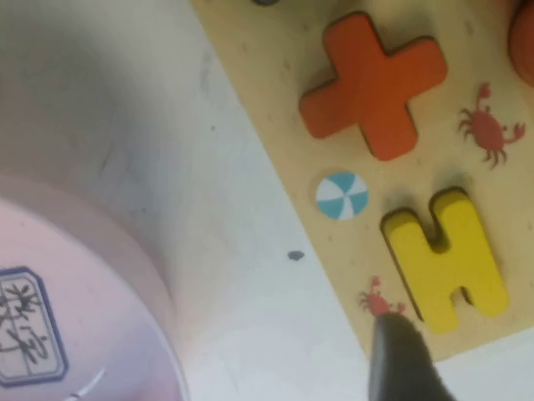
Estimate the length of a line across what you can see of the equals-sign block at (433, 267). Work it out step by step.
True size ≈ 2.4 cm
Endpoints: (403, 280), (488, 244)
Apparent size = √((488 - 403)² + (280 - 244)²) = 92 px
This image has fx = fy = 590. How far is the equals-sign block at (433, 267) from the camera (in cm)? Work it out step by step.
Depth = focal length × true size / apparent size = 590 × 2.4 / 92 = 15.4 cm
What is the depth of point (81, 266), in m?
0.173
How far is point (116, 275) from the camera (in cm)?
12.5
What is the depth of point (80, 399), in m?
0.188
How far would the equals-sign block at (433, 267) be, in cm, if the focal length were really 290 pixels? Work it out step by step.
Depth = focal length × true size / apparent size = 290 × 2.4 / 92 = 7.6 cm
